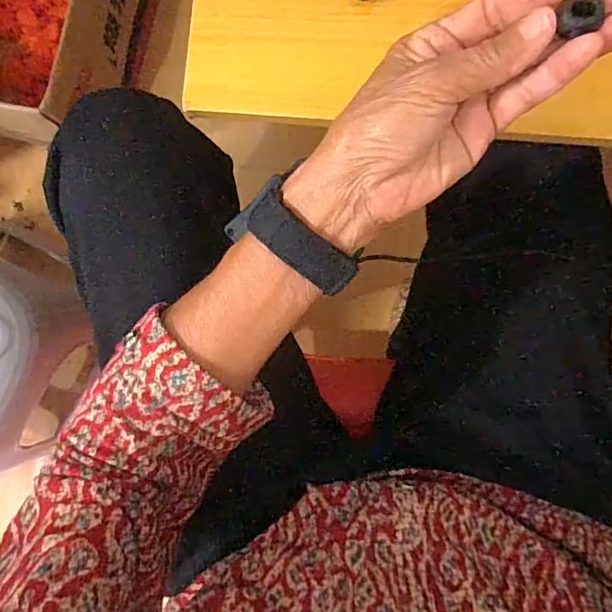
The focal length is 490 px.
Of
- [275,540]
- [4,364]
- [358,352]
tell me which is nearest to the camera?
[275,540]

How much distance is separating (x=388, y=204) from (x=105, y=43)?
0.639m

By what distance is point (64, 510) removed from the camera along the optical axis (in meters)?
0.262

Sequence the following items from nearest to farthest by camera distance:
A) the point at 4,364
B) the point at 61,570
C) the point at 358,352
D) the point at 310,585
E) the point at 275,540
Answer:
the point at 61,570 < the point at 310,585 < the point at 275,540 < the point at 4,364 < the point at 358,352

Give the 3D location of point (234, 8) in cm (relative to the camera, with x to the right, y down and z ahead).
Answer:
(-4.7, -18.9, 29.0)

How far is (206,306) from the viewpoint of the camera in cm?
26.8

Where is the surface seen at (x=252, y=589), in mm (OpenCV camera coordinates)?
(-35, 162, 295)

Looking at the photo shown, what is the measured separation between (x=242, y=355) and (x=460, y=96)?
172mm

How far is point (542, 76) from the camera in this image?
8.78 inches

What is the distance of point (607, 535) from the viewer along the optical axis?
0.401 metres

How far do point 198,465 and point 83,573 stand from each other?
10.6 centimetres

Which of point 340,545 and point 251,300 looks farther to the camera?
point 340,545

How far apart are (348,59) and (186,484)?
0.293 meters

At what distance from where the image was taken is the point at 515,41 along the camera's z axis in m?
0.214

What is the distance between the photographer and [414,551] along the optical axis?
0.313 m

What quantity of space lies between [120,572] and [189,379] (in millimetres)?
101

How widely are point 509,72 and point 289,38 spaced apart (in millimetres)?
145

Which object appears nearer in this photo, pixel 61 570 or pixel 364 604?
pixel 61 570

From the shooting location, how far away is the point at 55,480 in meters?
0.273

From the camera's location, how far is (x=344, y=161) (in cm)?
23.4

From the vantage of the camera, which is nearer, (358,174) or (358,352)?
(358,174)

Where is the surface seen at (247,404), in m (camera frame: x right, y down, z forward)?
(-0.038, 0.056, 0.291)

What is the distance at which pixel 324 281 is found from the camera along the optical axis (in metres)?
0.260
